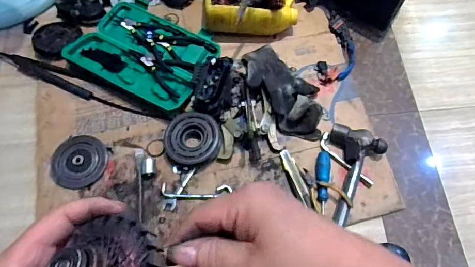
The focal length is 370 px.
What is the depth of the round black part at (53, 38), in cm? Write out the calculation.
Opposite edges: (32, 34), (82, 34)
Real size ≈ 11.8 cm
Size in pixels = 82 - 32 = 50 px
Depth = focal length · real size / size in pixels = 370 · 11.8 / 50 = 87.3 cm
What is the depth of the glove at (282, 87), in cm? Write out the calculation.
Opposite edges: (257, 48), (318, 138)
Real size ≈ 24.5 cm
Size in pixels = √((318 - 257)² + (138 - 48)²) = 109 px
Depth = focal length · real size / size in pixels = 370 · 24.5 / 109 = 83.2 cm
